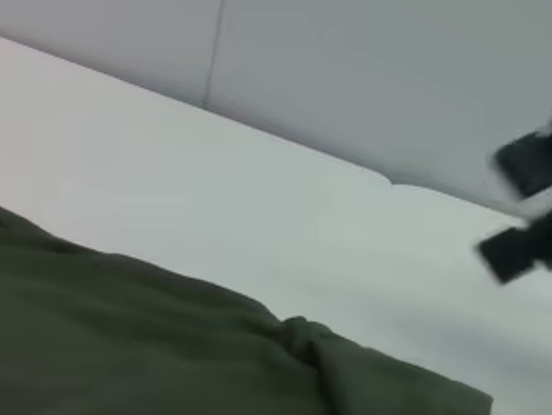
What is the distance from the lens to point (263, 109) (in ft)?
3.23

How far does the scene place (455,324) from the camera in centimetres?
63.9

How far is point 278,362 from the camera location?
0.54 m

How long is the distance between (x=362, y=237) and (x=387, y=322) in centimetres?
14.4

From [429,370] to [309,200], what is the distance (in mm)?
260

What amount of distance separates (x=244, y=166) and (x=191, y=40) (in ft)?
0.63

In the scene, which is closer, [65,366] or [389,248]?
[65,366]

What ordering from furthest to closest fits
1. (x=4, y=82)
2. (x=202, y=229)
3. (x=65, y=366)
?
(x=4, y=82) > (x=202, y=229) > (x=65, y=366)

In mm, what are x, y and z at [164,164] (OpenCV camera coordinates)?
(-79, -30, 830)

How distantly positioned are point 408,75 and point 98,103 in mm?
254

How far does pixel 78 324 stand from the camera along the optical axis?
551mm

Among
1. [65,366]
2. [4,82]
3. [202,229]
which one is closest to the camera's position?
[65,366]

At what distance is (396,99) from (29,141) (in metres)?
0.29

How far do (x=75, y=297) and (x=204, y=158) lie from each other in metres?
0.30

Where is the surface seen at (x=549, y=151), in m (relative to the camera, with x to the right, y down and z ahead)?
(0.116, -0.024, 0.486)

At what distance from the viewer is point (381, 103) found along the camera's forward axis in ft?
3.03

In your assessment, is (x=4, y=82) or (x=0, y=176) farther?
(x=4, y=82)

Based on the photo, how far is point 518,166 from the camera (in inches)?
19.33

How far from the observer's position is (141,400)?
1.600 feet

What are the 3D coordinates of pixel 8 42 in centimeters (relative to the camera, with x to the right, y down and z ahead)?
(-24.6, -15.2, 109.4)

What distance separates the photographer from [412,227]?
2.613 ft

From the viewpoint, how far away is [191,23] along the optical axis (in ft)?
3.30
